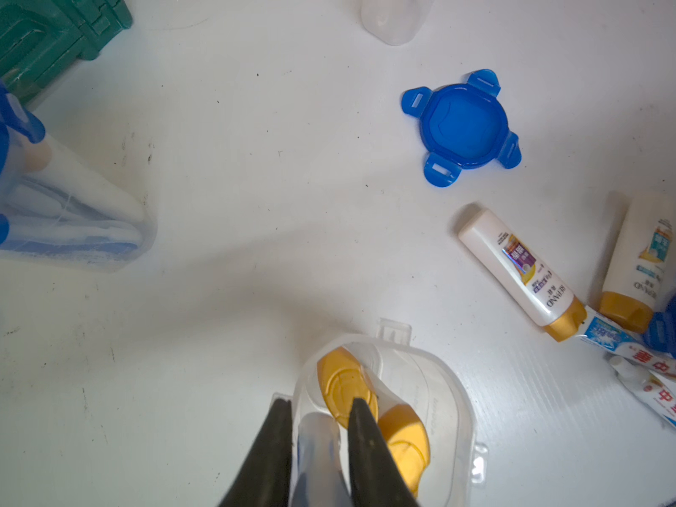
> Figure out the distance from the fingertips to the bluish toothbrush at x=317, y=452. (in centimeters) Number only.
1.8
